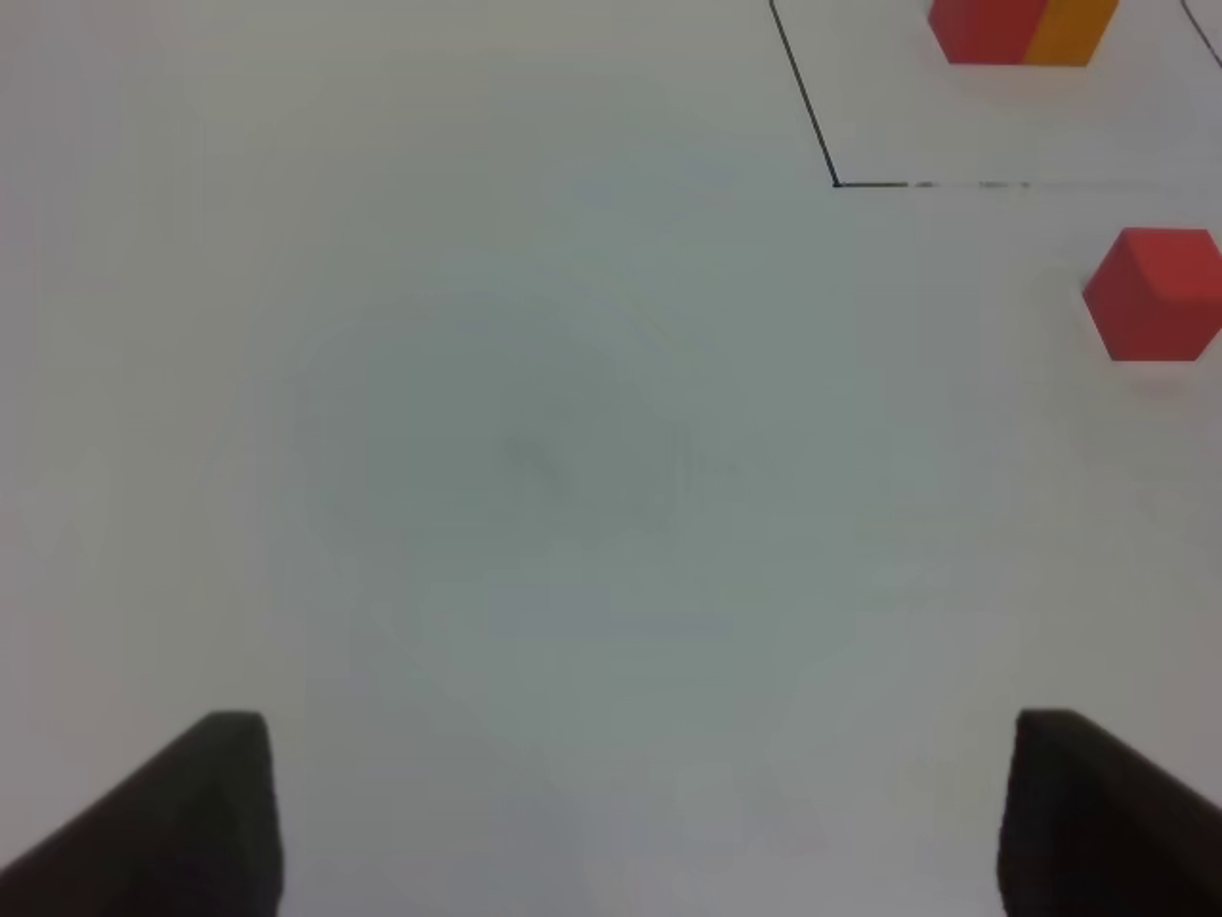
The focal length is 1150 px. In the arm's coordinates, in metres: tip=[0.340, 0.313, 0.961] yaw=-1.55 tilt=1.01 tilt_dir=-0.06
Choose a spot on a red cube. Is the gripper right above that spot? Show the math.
Red cube: at (1154, 291)
Going straight down, the gripper lands: below the image
Error right in the image ≈ 0.235 m
Error up in the image ≈ 0.271 m
Image right, in the arm's axes = (cos(yaw), sin(yaw)) = (cos(-1.55), sin(-1.55)) = (0.021, -1.000)
Image up, in the arm's axes = (-sin(yaw), cos(yaw)) = (1.000, 0.021)
Move = error right × image right + error up × image up = 0.235 × (0.021, -1.000) + 0.271 × (1.000, 0.021) = (0.276, -0.229) m
Goal = tip + move = (0.340, 0.313) + (0.276, -0.229) = (0.616, 0.084) m
Length of the move = √(0.276² + (-0.229)²) = 0.359 m
Lined up (within 0.02 m)? 0.359 ≥ 0.02, so no
